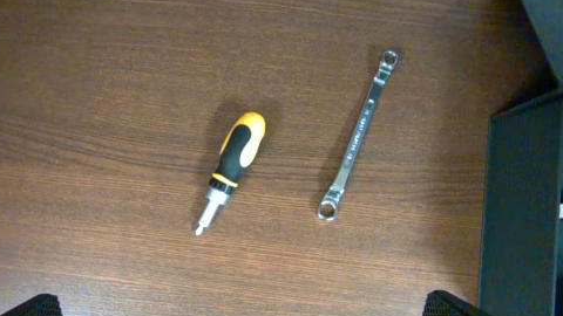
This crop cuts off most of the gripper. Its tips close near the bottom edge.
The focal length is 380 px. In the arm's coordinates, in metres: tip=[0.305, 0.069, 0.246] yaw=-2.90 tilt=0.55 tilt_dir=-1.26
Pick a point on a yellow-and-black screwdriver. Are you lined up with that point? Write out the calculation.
Yellow-and-black screwdriver: at (239, 148)
Going straight down, the gripper lands at: (255, 241)
Error right in the picture ≈ -0.014 m
Error up in the picture ≈ 0.082 m
Picture right, in the arm's axes = (cos(yaw), sin(yaw)) = (cos(-2.90), sin(-2.90)) = (-0.971, -0.239)
Picture up, in the arm's axes = (-sin(yaw), cos(yaw)) = (0.239, -0.971)
Move = error right · picture right + error up · picture up = -0.014 · (-0.971, -0.239) + 0.082 · (0.239, -0.971) = (0.033, -0.076) m
Target = tip + move = (0.305, 0.069) + (0.033, -0.076) = (0.338, -0.007) m
Distance to move = √(0.033² + (-0.076)²) = 0.083 m
Lined up (within 0.02 m)? 0.083 ≥ 0.02, so no
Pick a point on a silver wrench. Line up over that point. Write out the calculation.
Silver wrench: at (388, 61)
Going straight down, the gripper lands at: (255, 241)
Error right in the picture ≈ 0.123 m
Error up in the picture ≈ 0.168 m
Picture right, in the arm's axes = (cos(yaw), sin(yaw)) = (cos(-2.90), sin(-2.90)) = (-0.971, -0.239)
Picture up, in the arm's axes = (-sin(yaw), cos(yaw)) = (0.239, -0.971)
Move = error right · picture right + error up · picture up = 0.123 · (-0.971, -0.239) + 0.168 · (0.239, -0.971) = (-0.079, -0.193) m
Target = tip + move = (0.305, 0.069) + (-0.079, -0.193) = (0.226, -0.124) m
Distance to move = √((-0.079)² + (-0.193)²) = 0.209 m
Lined up before moving (within 0.02 m)? 0.209 ≥ 0.02, so no
